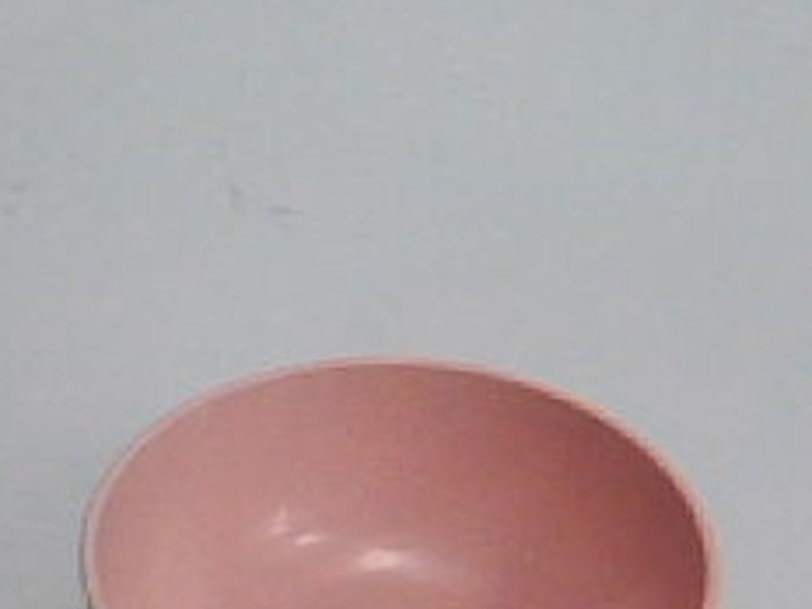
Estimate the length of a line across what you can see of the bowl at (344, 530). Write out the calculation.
Actual size ≈ 13.0 cm
Edges: (85, 577), (715, 577)
Apparent size = 715 - 85 = 630 px
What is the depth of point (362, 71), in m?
0.69
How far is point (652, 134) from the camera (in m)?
0.66
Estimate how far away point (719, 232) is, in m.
0.60
